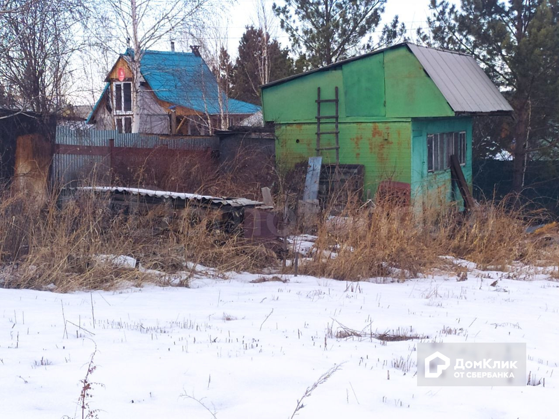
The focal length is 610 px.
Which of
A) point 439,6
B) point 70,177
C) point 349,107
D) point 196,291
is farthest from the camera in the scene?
point 439,6

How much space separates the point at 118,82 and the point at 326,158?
14360 millimetres

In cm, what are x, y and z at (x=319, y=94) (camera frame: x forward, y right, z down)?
(1700, 112, -323)

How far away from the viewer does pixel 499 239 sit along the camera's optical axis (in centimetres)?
998

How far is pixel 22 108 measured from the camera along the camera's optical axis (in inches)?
407

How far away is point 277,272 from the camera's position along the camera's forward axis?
8.15 meters

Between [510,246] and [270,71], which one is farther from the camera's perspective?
[270,71]

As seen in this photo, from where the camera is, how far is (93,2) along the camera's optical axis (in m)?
13.9

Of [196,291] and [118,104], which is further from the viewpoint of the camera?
[118,104]

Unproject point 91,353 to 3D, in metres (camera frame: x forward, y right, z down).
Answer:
(4.02, -1.24, 0.95)

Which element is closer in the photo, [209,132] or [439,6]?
[439,6]

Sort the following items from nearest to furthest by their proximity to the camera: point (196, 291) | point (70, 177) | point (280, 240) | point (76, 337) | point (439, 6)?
1. point (76, 337)
2. point (196, 291)
3. point (280, 240)
4. point (70, 177)
5. point (439, 6)

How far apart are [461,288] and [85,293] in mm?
4325

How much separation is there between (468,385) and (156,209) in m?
6.19

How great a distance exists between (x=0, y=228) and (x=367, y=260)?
4701 millimetres

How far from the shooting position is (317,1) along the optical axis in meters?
23.1

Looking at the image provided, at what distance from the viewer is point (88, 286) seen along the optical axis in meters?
6.59

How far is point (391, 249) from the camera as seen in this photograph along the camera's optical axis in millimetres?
8492

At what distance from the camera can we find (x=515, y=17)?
20.4 metres

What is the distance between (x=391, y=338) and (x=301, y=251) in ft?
14.3

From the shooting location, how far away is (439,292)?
7020 millimetres

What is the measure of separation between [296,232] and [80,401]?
5.99 m

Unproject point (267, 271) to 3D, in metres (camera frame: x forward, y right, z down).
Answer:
(8.17, -0.16, 0.84)
